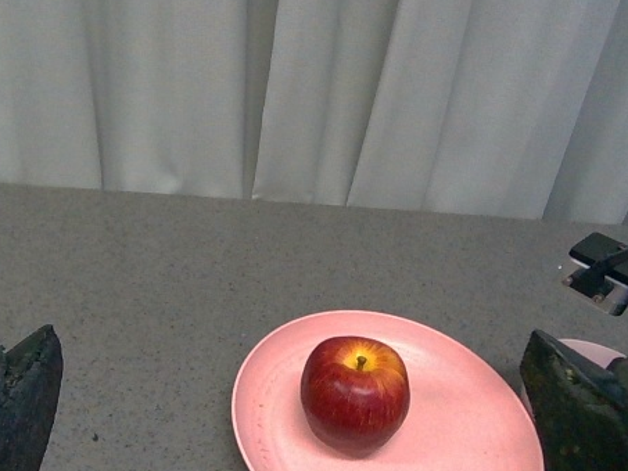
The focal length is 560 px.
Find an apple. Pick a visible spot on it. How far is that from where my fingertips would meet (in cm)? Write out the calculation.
Where the fingertips would meet: pixel (292, 346), depth ≈ 10.2 cm
Apple: pixel (355, 383), depth ≈ 37.5 cm
Forward = object depth − fingertip depth = 37.5 − 10.2 = 27.3 cm
Right of the fingertips ≈ 7.1 cm
Down from the fingertips ≈ 7.5 cm
Total distance = √(forward² + right² + down²) = √(27.3² + 7.1² + 7.5²) = 29.2 cm
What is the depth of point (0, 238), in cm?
62.2
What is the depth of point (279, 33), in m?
0.60
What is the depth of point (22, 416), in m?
0.08
